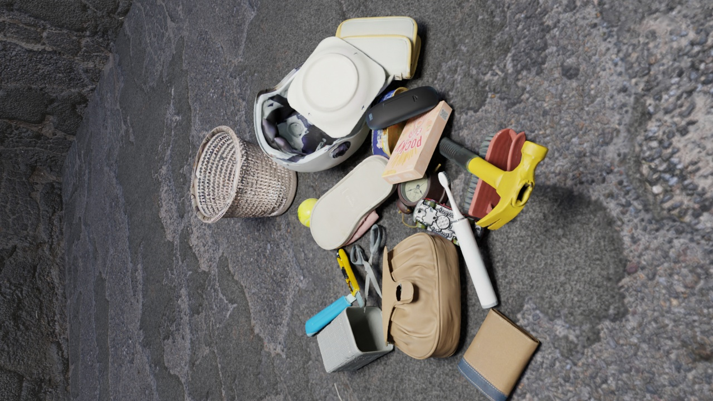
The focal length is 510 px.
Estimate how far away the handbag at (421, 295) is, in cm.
85.4
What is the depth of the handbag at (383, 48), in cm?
98.0
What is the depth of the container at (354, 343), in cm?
96.0
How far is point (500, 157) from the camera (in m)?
0.760
